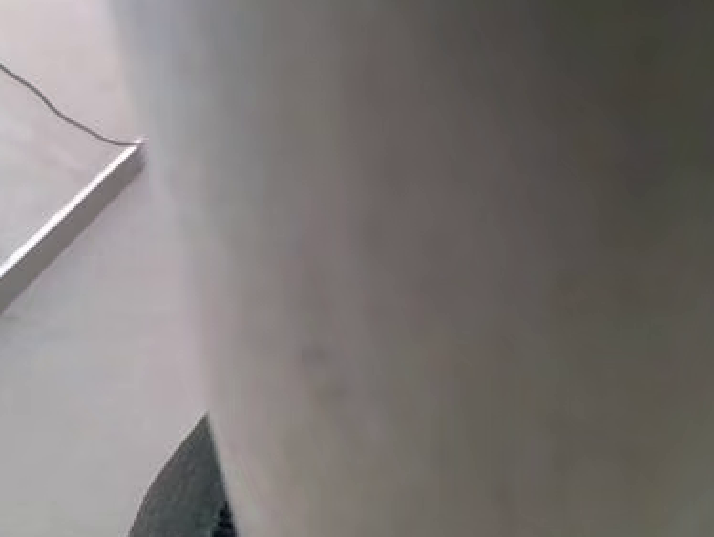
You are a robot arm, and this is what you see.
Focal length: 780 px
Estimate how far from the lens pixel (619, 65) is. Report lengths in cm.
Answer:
4.3 centimeters
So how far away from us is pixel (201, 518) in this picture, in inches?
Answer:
2.7 inches
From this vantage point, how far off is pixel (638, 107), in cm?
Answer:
4.4 centimeters
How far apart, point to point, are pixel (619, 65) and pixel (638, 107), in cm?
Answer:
0.3 centimeters
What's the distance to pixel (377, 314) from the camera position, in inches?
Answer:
2.1 inches
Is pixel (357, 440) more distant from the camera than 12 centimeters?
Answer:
no
